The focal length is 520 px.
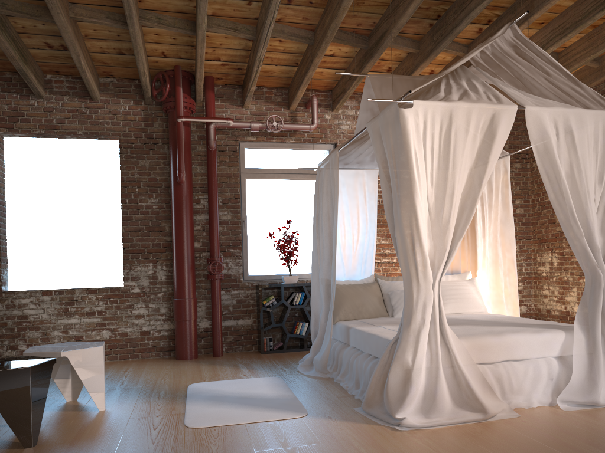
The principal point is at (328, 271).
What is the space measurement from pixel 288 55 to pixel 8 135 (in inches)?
133

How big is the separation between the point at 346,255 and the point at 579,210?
2465mm

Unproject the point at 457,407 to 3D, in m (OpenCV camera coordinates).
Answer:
(0.84, 0.89, 3.39)

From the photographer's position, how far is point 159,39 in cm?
534

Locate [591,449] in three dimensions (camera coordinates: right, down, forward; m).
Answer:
(1.41, 0.95, 2.78)

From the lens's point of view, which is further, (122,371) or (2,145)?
(2,145)

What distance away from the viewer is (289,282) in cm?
650

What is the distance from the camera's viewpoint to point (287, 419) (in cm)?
354

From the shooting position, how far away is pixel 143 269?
6287 millimetres

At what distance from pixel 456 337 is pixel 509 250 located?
212cm

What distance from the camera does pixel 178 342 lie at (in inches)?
241

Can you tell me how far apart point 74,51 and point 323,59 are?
8.48ft

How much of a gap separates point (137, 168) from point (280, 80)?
2051 millimetres

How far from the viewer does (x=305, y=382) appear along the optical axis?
15.4ft

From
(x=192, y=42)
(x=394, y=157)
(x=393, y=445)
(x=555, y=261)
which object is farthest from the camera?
(x=555, y=261)

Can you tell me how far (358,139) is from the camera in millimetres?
5002

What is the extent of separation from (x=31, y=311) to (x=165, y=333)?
1.50 m

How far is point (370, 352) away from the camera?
4163 millimetres

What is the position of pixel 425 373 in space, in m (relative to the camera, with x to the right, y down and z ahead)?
(0.63, 0.66, 3.40)

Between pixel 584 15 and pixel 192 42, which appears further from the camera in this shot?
pixel 192 42

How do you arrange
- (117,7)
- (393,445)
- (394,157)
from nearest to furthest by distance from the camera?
(393,445), (394,157), (117,7)

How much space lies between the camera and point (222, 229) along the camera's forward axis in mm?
6525

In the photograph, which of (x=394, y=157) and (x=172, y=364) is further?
(x=172, y=364)
